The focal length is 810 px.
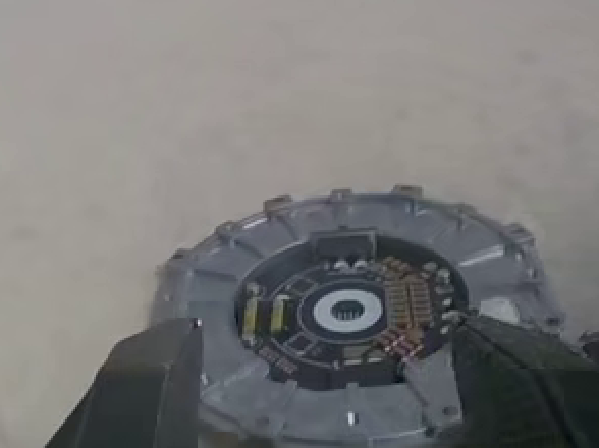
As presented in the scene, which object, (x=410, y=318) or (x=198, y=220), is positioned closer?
(x=410, y=318)

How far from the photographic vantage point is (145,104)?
0.833 feet

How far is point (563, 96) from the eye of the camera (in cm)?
29.3

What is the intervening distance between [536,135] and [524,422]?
0.654 ft

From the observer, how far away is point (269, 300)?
0.549 feet

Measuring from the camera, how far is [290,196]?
0.220 m

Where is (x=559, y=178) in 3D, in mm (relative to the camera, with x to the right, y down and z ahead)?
(77, -14, 245)

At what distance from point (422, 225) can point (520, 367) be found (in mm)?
103

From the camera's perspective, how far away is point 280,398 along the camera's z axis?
0.457 feet

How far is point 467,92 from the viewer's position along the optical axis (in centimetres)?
28.6

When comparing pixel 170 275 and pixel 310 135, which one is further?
pixel 310 135

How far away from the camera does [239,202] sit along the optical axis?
0.214m

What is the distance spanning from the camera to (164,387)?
0.079 meters

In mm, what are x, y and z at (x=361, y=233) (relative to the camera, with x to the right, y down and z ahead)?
(14, 2, 186)

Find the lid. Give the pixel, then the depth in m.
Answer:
[343, 320], 0.162 m

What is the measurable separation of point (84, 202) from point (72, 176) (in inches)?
0.52

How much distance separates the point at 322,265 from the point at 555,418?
4.13 inches
